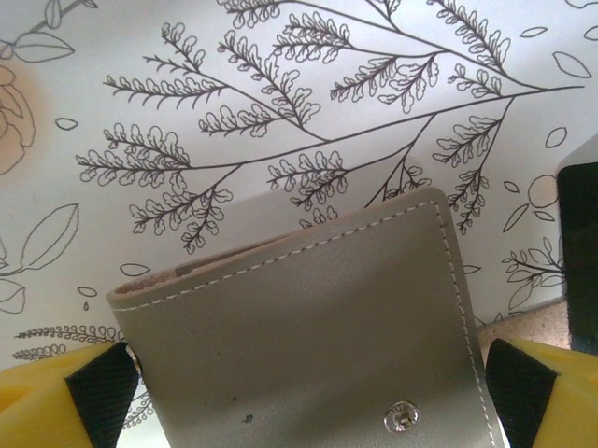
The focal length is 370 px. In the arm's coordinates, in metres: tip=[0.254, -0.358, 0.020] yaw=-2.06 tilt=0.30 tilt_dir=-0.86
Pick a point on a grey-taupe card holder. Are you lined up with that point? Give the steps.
Grey-taupe card holder: at (327, 335)
Going straight down, the gripper lands at: (309, 357)
Gap right in the picture: about 0.003 m
Gap up in the picture: about 0.011 m
Picture right, in the arm's axes = (cos(yaw), sin(yaw)) = (cos(-2.06), sin(-2.06)) = (-0.470, -0.883)
Picture up, in the arm's axes = (-sin(yaw), cos(yaw)) = (0.883, -0.470)
Move = gap right * picture right + gap up * picture up = 0.003 * (-0.470, -0.883) + 0.011 * (0.883, -0.470) = (0.008, -0.008) m
Goal = tip + move = (0.254, -0.358) + (0.008, -0.008) = (0.262, -0.366) m
Length of the move = sqrt(0.008^2 + (-0.008)^2) = 0.011 m
Lined up (within 0.02 m)? 0.011 < 0.02, so yes
